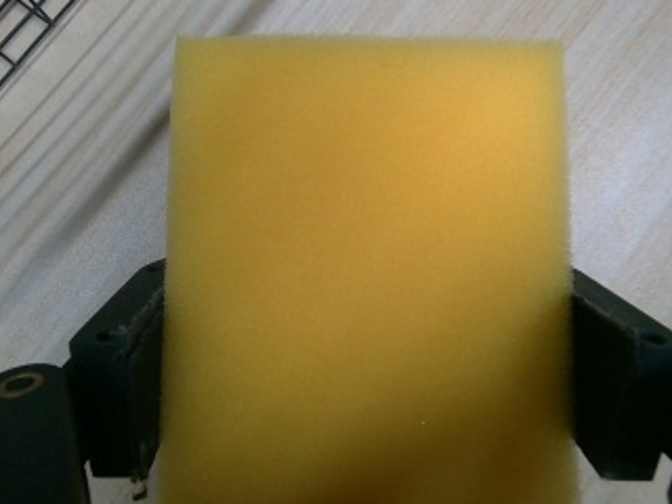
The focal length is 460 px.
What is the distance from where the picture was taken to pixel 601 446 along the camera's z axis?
7.4cm

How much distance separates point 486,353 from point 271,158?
0.05 m

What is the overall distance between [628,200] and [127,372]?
11.9 cm

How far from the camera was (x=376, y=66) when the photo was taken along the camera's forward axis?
77 mm

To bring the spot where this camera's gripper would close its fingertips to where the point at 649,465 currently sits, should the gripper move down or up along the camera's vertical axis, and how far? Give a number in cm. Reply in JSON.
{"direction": "down", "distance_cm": 2.5}

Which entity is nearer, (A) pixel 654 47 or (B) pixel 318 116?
(B) pixel 318 116

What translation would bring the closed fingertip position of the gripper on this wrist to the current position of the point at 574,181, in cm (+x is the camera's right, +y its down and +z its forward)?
(5.5, -2.5, 0.1)

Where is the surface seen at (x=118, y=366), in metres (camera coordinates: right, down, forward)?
(-0.031, 0.016, 0.064)

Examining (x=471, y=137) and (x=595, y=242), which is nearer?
(x=471, y=137)

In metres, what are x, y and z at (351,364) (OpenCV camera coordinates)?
(0.002, 0.018, 0.075)

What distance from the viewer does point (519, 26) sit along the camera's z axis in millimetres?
117

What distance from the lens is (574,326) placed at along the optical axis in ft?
0.26

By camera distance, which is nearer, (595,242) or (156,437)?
(156,437)

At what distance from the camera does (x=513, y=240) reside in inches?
3.10

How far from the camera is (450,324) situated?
0.08 meters

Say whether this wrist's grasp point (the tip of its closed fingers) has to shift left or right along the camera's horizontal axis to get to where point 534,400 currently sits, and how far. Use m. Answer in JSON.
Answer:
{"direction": "right", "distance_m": 0.030}

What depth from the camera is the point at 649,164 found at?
11.7 cm

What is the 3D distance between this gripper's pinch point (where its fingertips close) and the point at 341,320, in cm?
3.9

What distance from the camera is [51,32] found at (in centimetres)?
10.8

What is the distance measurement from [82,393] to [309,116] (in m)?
0.06

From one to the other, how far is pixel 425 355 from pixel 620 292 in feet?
0.22

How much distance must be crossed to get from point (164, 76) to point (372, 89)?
0.06m

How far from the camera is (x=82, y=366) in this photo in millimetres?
63

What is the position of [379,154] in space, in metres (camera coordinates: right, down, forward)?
(0.007, -0.016, 0.077)

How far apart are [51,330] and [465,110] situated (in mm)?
102
